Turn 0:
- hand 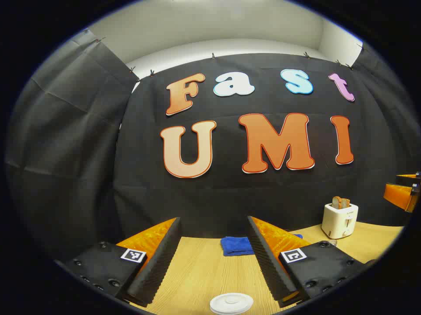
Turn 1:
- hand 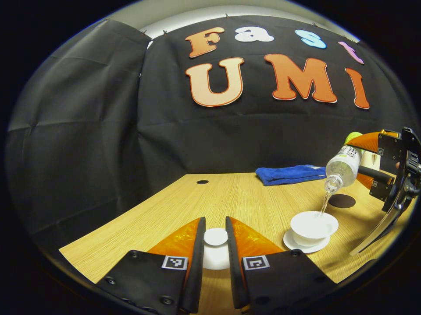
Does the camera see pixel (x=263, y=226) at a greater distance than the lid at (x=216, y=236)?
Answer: Yes
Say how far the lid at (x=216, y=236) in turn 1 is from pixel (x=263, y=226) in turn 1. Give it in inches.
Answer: 8.6 inches
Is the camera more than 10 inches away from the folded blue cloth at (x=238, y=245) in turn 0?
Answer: Yes
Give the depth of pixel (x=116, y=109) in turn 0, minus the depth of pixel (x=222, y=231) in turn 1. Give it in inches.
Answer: 24.2 inches
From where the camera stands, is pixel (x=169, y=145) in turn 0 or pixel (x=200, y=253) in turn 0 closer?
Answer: Pixel (x=200, y=253) in turn 0
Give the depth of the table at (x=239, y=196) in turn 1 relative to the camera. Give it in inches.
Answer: 17.7 inches
